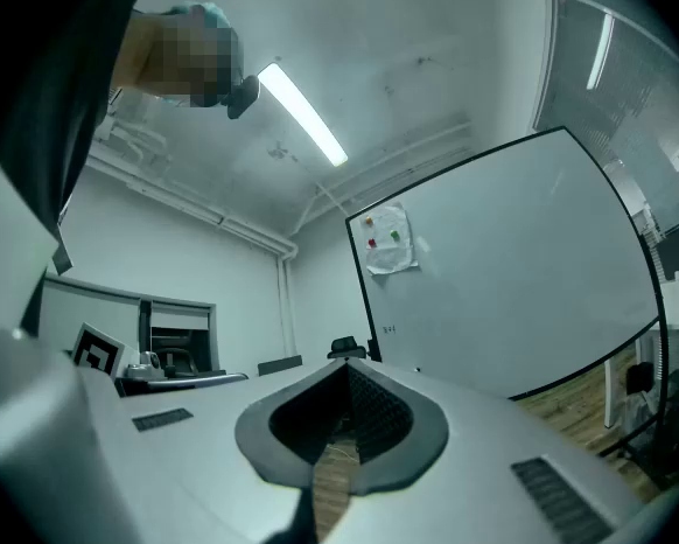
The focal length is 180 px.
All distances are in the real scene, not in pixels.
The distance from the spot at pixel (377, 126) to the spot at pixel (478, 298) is 2.69 m.
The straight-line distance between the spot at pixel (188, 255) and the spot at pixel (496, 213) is 2.87 m.
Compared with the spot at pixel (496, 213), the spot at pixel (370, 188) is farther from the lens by 2.31 m.
